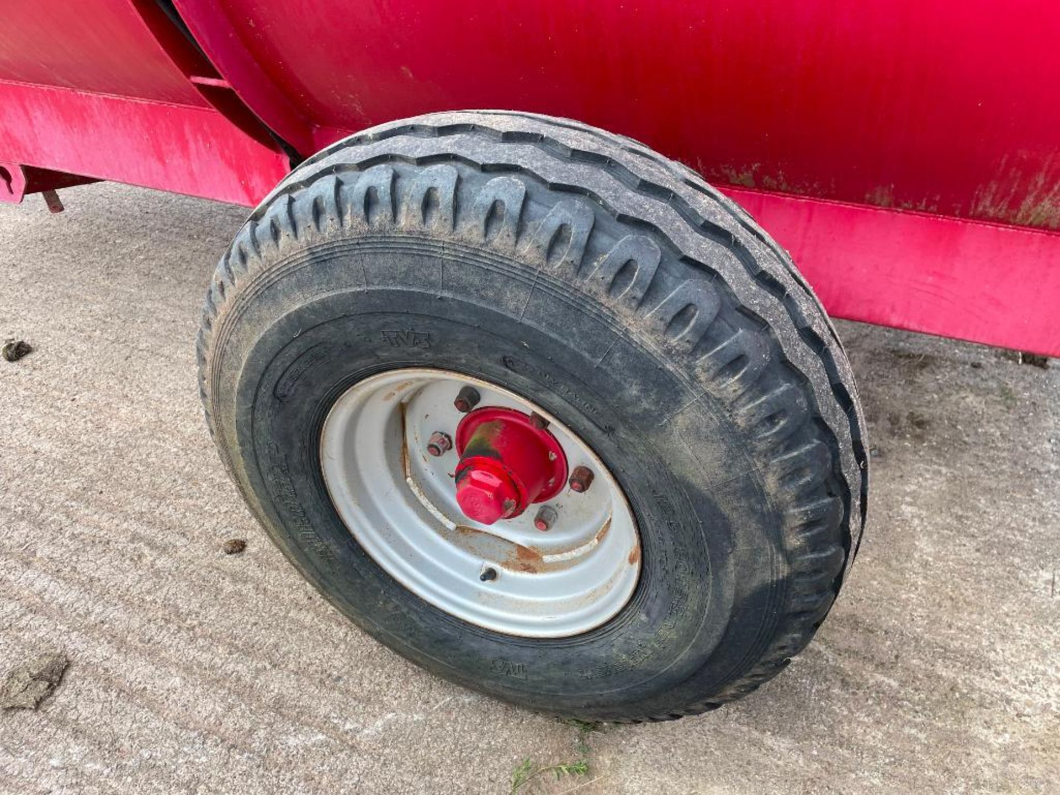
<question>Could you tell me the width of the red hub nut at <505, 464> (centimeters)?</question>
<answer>Around 14 cm across.</answer>
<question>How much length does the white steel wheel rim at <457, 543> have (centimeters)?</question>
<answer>46 cm, roughly.</answer>
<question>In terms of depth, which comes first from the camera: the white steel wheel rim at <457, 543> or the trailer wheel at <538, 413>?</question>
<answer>It's the trailer wheel.</answer>
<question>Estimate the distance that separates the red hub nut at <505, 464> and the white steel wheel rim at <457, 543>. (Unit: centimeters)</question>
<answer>That's roughly 21 cm.</answer>
